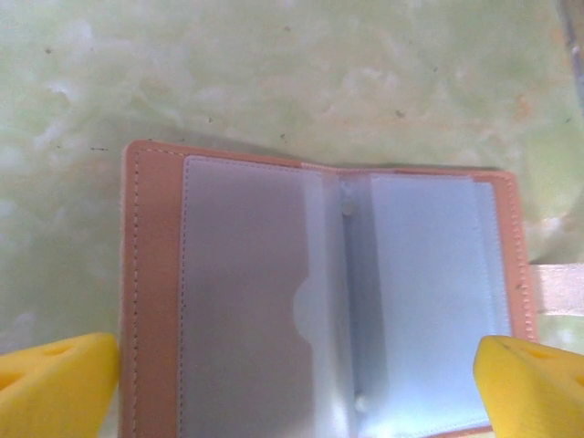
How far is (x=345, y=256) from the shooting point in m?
0.144

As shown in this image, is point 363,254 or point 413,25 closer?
point 363,254

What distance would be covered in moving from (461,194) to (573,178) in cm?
6.9

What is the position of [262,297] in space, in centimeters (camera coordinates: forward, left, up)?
(12.9, 1.1, -2.8)

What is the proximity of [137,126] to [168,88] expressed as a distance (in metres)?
0.019

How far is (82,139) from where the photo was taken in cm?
12.6

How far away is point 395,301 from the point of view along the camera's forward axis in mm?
140

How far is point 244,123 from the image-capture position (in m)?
0.140

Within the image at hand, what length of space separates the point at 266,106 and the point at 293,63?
0.023 m

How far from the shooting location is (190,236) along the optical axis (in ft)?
0.411

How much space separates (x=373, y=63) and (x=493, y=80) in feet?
0.201

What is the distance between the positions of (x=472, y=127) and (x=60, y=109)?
168 millimetres

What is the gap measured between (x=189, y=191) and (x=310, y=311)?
0.063 m

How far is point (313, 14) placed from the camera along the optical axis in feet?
0.502

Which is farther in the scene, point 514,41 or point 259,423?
point 514,41

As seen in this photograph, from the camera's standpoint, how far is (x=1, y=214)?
4.63 inches

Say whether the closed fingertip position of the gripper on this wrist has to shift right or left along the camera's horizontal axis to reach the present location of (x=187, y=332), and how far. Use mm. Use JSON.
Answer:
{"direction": "left", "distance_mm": 36}

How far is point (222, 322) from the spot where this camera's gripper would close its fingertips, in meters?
0.038

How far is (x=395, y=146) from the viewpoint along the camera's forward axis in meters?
0.153

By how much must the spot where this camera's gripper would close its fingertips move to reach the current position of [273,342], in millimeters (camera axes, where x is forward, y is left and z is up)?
(32, 8, -14)

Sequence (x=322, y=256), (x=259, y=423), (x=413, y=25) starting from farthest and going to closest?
(x=413, y=25) > (x=322, y=256) > (x=259, y=423)

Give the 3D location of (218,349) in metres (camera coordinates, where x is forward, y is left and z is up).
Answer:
(0.122, 0.025, -0.044)

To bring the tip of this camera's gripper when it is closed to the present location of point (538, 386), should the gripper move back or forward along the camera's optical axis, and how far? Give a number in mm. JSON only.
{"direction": "back", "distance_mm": 23}

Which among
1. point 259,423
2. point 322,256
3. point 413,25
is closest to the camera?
point 259,423

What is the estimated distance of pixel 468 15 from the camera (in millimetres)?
171

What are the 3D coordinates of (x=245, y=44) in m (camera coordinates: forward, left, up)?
(0.144, 0.019, 0.071)

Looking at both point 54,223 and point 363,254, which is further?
point 363,254
